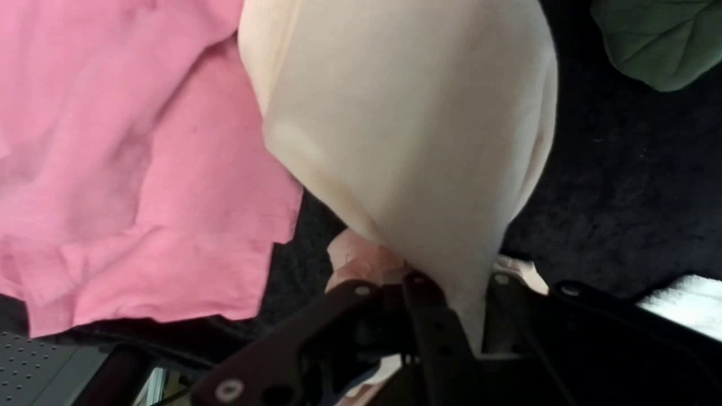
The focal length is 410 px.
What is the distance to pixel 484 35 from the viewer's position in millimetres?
128

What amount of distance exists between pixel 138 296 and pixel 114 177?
0.103 m

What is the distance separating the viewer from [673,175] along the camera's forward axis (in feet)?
0.813

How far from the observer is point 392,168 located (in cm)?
13.2

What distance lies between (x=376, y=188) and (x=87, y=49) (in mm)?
152

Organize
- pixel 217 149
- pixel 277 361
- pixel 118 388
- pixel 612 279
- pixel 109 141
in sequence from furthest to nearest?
pixel 612 279 → pixel 118 388 → pixel 217 149 → pixel 109 141 → pixel 277 361

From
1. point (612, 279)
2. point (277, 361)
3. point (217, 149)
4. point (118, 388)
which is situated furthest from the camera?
point (612, 279)

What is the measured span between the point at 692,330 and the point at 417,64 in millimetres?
103

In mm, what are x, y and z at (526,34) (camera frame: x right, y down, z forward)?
(51, -53, 129)

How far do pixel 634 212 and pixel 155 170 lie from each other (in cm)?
28.0

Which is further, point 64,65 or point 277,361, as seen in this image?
point 64,65

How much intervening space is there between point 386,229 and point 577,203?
6.97 inches

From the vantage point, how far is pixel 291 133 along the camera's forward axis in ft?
0.454

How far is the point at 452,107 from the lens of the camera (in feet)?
0.426

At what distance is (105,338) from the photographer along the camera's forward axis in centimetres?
26.5

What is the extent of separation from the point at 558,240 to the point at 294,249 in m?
0.173

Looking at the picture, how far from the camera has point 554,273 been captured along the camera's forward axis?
281mm

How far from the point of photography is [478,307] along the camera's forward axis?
12.8cm

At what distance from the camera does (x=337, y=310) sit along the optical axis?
0.359ft

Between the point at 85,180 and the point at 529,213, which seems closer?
the point at 85,180

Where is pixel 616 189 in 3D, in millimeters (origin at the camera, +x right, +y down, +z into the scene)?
(155, -9, 252)

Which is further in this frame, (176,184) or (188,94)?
(176,184)

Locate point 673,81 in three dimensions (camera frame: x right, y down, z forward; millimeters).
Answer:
(156, -62, 207)
